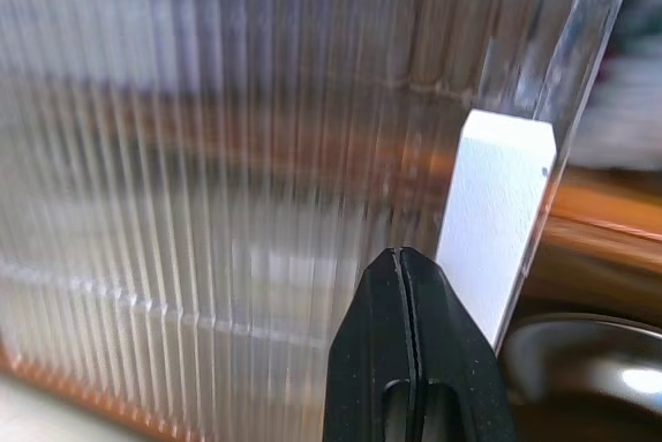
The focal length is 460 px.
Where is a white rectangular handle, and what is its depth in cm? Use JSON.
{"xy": [491, 221], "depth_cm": 10.1}
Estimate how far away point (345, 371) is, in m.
0.07
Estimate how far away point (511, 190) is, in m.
0.10
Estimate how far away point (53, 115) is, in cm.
22.0
